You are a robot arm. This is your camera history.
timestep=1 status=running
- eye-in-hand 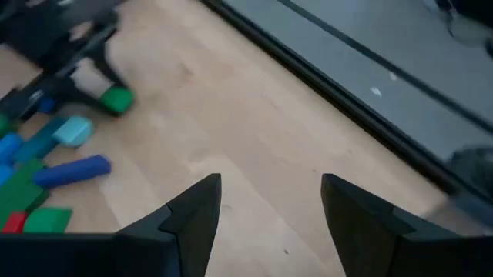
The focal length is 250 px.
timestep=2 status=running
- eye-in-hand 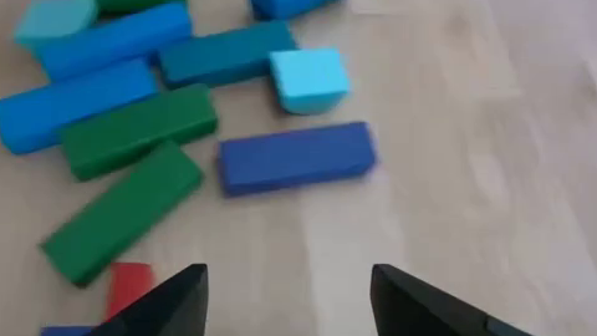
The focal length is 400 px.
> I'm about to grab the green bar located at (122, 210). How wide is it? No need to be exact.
26 mm
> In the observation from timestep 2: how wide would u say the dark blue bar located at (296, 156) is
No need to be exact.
27 mm
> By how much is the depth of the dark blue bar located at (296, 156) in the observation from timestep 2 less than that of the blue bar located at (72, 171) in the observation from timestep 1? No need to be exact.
90 mm
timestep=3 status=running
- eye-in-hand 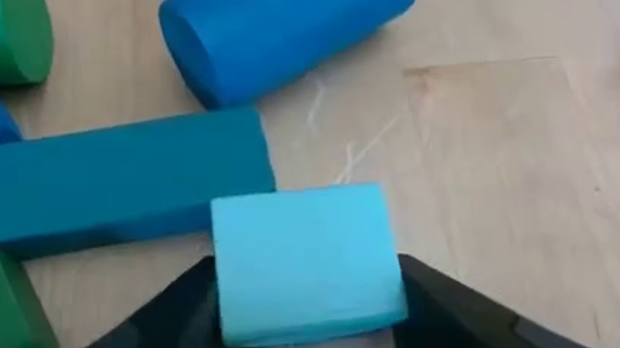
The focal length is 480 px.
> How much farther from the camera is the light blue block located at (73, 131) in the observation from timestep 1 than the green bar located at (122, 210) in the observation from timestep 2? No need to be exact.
135 mm
